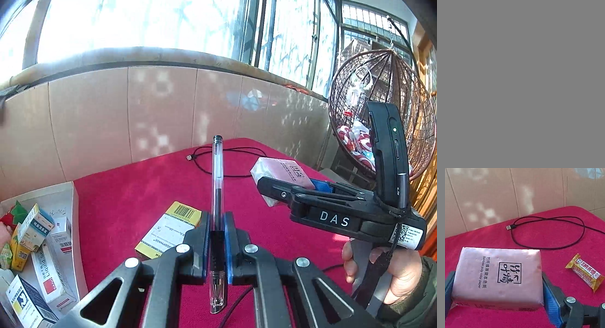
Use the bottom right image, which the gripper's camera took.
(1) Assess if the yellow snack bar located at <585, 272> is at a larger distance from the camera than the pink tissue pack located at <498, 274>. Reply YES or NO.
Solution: YES.
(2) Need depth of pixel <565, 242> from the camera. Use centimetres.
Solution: 33.2
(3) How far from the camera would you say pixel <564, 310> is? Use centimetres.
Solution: 7.7
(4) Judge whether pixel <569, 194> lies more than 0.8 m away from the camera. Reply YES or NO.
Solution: NO.
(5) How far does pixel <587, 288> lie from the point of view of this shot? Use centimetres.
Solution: 22.1
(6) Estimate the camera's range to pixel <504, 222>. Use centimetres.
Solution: 45.5
